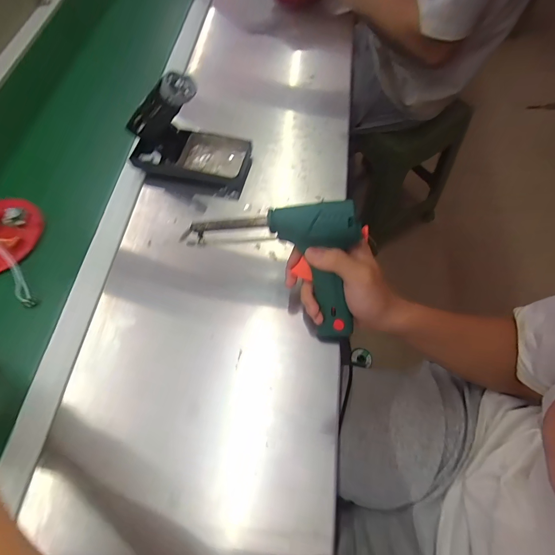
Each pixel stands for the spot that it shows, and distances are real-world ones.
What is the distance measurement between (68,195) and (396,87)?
0.821m

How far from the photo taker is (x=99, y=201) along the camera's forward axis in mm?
821

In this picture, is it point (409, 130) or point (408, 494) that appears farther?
point (409, 130)

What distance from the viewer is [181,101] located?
0.392 meters

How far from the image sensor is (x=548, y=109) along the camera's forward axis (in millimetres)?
1406

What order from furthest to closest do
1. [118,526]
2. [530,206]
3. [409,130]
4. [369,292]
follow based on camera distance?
[530,206] > [409,130] > [118,526] > [369,292]

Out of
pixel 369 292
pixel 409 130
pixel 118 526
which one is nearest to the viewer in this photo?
pixel 369 292

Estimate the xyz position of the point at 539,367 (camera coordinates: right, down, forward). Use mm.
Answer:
(296, 102, 367)

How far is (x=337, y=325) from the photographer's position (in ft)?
1.154

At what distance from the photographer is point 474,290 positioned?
5.431 ft

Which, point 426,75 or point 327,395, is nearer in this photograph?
point 327,395

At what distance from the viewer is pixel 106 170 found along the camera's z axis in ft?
2.521

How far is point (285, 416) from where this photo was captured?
1.127 feet

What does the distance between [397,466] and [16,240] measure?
1.866 ft

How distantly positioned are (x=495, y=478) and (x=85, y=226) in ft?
3.143

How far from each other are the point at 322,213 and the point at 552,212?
1.672 metres

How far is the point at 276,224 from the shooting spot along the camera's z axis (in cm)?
33.2

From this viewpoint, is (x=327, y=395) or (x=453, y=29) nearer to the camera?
(x=327, y=395)

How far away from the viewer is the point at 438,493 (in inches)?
15.12

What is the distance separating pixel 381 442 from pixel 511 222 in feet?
5.095

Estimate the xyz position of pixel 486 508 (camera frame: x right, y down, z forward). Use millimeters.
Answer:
(220, 244, 342)

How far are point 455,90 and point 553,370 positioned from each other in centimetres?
65.1

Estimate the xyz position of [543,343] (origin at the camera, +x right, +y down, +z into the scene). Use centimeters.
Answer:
(30.1, 7.5, 36.8)
